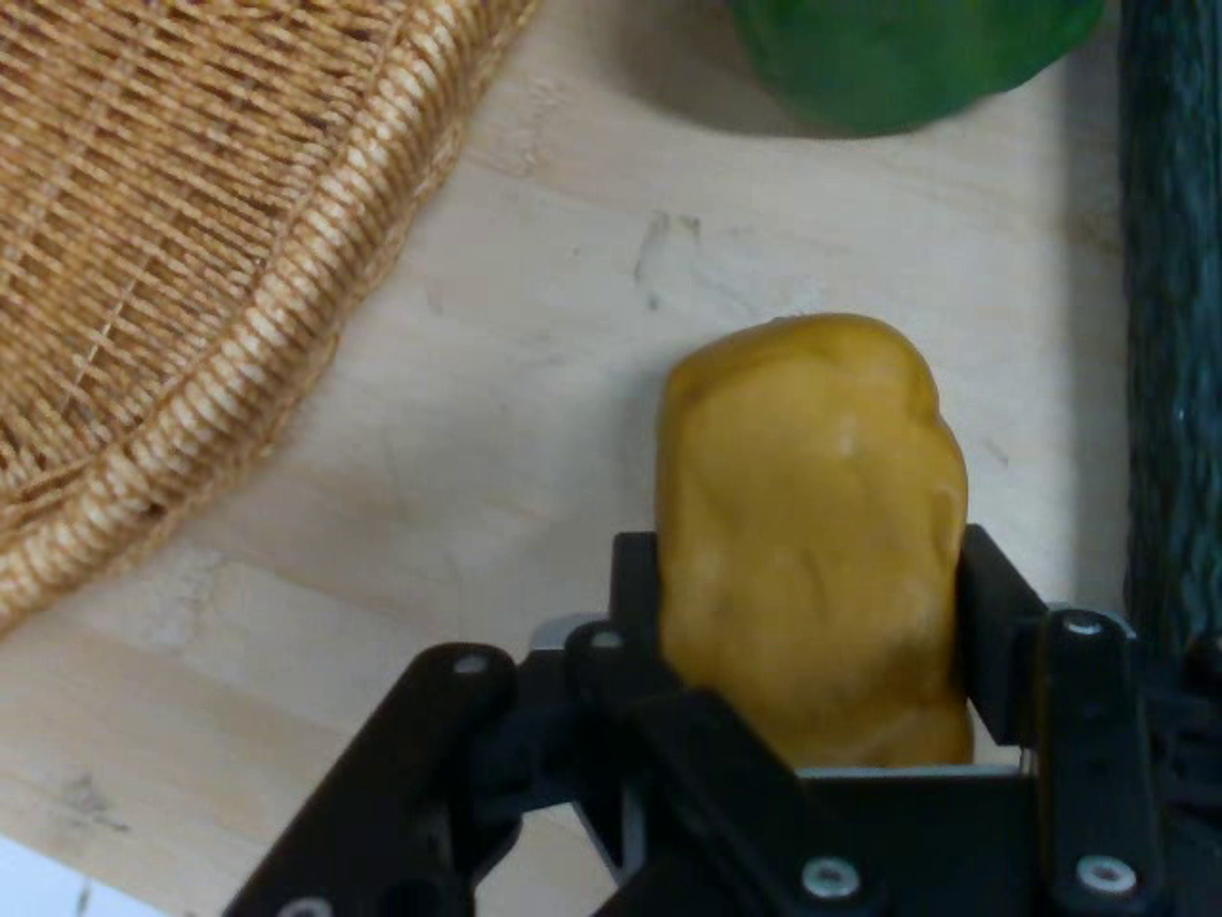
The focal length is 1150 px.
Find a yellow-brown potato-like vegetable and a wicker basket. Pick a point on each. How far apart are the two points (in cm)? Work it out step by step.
Yellow-brown potato-like vegetable: pixel (812, 476), depth ≈ 17.2 cm
Wicker basket: pixel (218, 163), depth ≈ 24.6 cm
Difference across the image ≈ 13.0 cm
Depth difference = 24.6 - 17.2 = 7.4 cm
Distance = √(difference across the image² + depth difference²) = √(13.0² + 7.4²) = 15.0 cm
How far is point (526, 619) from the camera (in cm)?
23.2
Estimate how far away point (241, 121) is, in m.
0.25
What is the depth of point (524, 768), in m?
0.14
